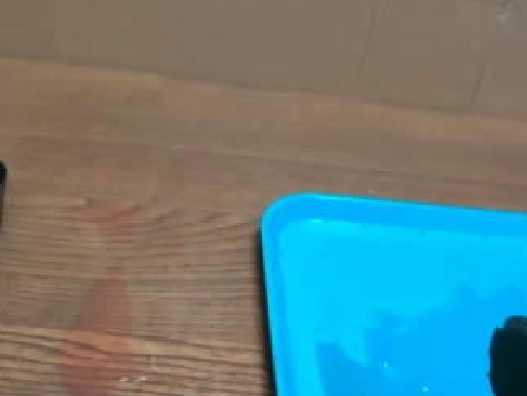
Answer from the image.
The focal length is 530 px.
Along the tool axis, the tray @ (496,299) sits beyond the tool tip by 21 cm.
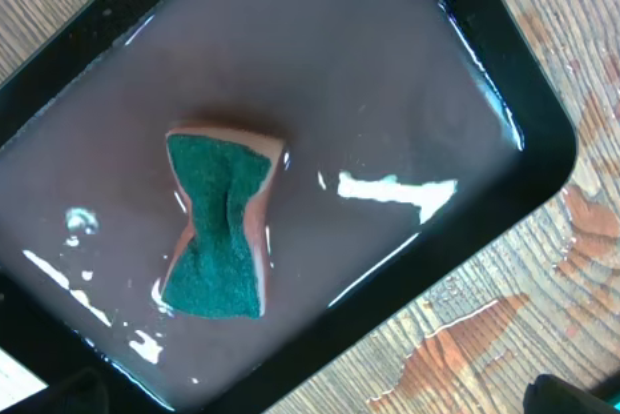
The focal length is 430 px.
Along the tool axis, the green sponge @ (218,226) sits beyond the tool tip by 12 cm.
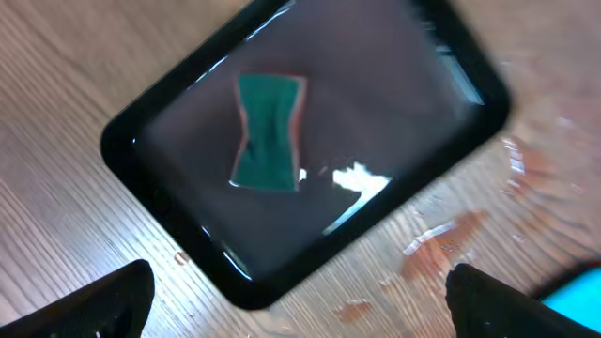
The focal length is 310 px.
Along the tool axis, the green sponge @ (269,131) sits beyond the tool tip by 15 cm.
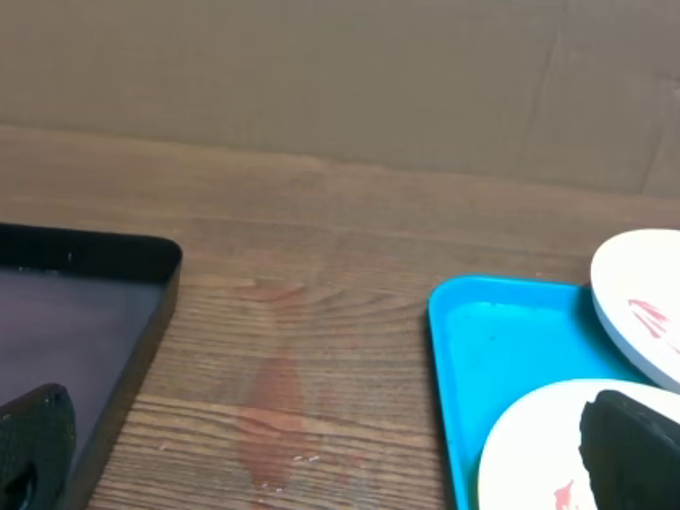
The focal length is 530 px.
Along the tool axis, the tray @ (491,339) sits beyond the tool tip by 22 cm.
